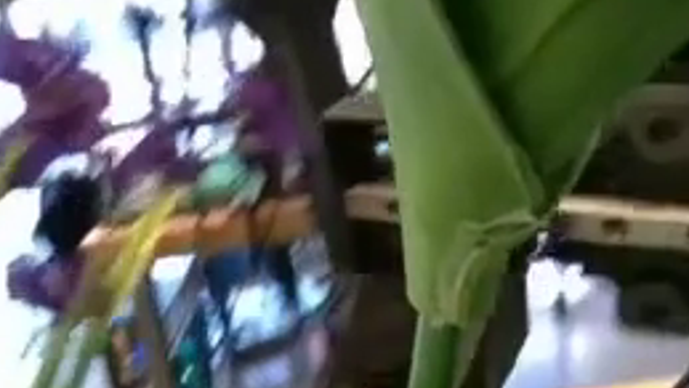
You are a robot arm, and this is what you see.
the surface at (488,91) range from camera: 7.4 centimetres
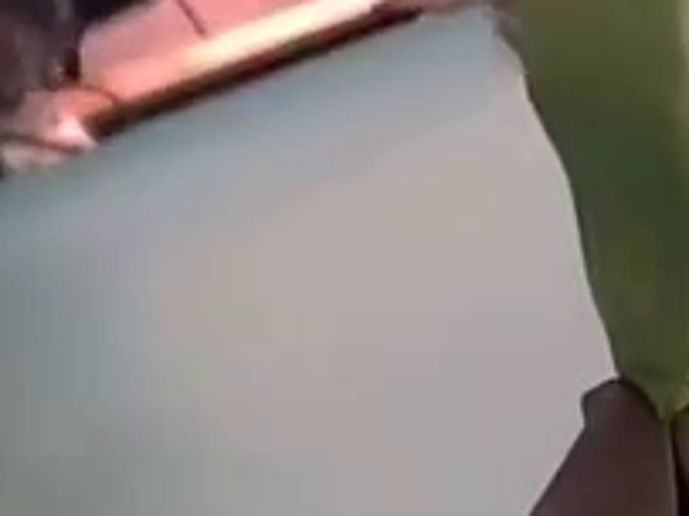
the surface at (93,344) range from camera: 58.7 centimetres
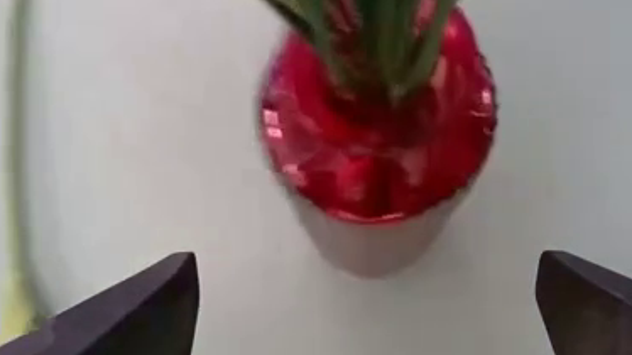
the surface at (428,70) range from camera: 9.4 centimetres
